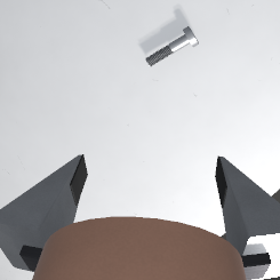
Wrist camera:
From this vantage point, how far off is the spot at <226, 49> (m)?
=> Roughly 0.290 meters.
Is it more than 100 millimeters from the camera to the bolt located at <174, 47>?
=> Yep.
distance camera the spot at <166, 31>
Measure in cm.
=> Roughly 28.7 centimeters.
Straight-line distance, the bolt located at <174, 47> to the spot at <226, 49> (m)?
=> Roughly 0.064 meters.
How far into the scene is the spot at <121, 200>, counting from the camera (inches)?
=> Roughly 16.6 inches.
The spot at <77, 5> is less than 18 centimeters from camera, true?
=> Nope.
